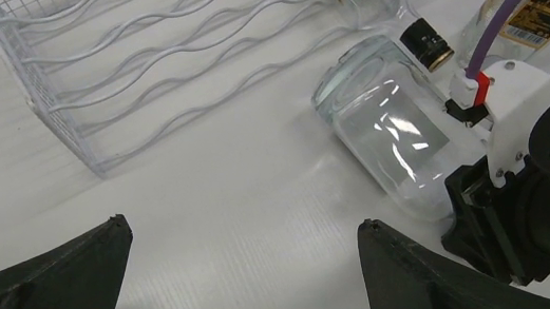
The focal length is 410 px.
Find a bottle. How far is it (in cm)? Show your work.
Pixel: (380, 103)
Edges: (363, 164), (439, 98)
Size in the image = √((439 − 363)² + (164 − 98)²) = 101 px
Real size ≈ 9.8 cm
Depth = focal length × real size ÷ size in the image = 410 × 9.8 ÷ 101 = 39.8 cm
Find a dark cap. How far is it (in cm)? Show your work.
Pixel: (420, 38)
Edges: (408, 27), (444, 63)
Size in the image = √((444 − 408)² + (63 − 27)²) = 51 px
Real size ≈ 4.9 cm
Depth = focal length × real size ÷ size in the image = 410 × 4.9 ÷ 51 = 39.4 cm
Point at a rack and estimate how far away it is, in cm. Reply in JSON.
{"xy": [108, 15], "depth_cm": 44.1}
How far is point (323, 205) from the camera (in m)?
0.393
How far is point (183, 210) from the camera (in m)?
0.382
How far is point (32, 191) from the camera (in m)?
0.378
